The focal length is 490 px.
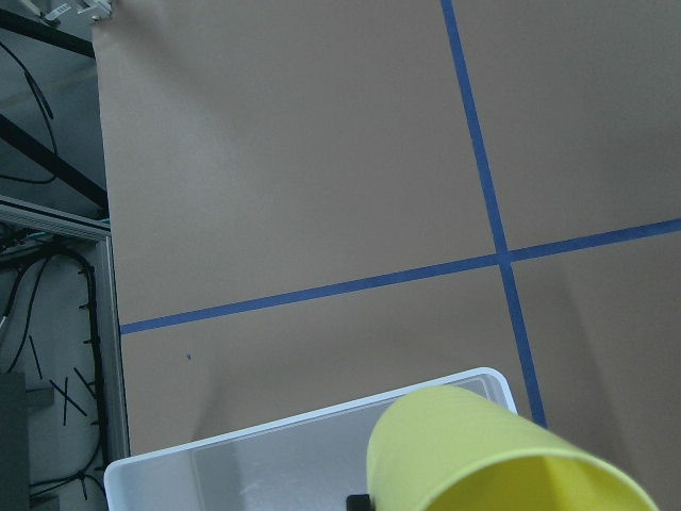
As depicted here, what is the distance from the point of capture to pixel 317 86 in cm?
49.9

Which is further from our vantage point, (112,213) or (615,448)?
(112,213)

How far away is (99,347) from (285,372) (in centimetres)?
107.9

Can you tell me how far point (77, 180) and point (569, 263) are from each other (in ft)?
4.516

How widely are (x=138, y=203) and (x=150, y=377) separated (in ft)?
0.605

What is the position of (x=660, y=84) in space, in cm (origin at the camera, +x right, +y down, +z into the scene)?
(27.0, -14.7, 41.6)

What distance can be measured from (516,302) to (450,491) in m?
0.269

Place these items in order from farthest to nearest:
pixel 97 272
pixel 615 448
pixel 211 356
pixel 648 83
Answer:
pixel 97 272 > pixel 211 356 > pixel 648 83 > pixel 615 448

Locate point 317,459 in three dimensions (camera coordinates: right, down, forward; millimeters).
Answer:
(-21, 183, 451)

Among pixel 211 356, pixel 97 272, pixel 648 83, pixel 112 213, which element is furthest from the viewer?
pixel 97 272

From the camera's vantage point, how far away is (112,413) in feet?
4.306

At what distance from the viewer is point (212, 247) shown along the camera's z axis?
1.661 ft

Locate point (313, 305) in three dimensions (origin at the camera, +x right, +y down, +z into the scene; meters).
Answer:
(-0.026, 0.044, 0.471)

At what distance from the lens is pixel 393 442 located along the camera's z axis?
0.533 feet

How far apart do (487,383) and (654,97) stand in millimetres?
280

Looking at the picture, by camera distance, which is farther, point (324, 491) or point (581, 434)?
point (324, 491)

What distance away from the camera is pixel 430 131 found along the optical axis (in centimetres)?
46.3

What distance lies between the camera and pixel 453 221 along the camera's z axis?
1.466ft

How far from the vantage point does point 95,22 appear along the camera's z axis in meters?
0.583

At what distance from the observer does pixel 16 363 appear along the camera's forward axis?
1421 mm

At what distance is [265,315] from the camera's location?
48.2 centimetres

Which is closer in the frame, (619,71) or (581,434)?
(581,434)

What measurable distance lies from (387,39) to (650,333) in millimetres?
353
